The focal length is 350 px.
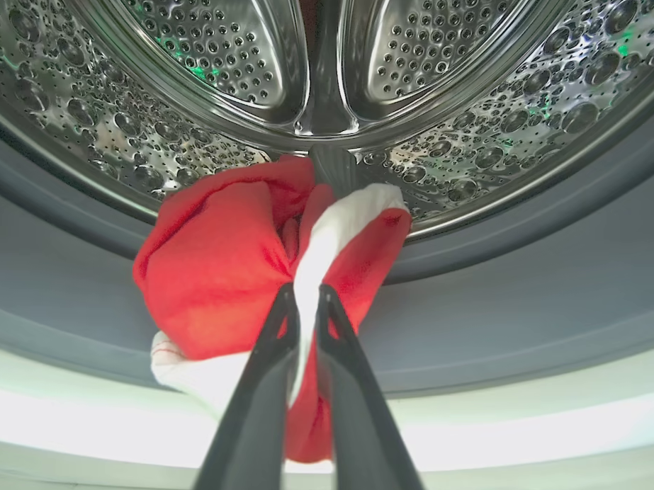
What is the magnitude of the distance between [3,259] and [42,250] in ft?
0.055

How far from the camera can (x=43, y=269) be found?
137 mm

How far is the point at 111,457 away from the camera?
17.5 cm

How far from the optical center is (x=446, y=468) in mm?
175

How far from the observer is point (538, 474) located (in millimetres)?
162

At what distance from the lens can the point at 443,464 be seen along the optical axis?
17.5cm

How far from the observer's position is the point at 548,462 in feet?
0.535

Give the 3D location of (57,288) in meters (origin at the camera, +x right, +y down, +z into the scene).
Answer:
(-0.111, 0.018, 0.137)

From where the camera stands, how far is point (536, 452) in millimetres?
161

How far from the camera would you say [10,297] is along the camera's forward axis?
0.120 m

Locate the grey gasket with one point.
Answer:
[570, 285]

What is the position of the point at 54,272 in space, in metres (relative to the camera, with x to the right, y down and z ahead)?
(-0.115, 0.012, 0.140)
